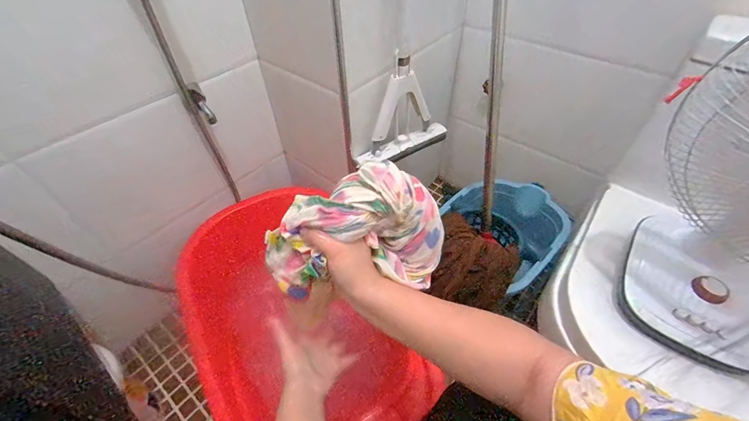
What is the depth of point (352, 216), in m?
0.355
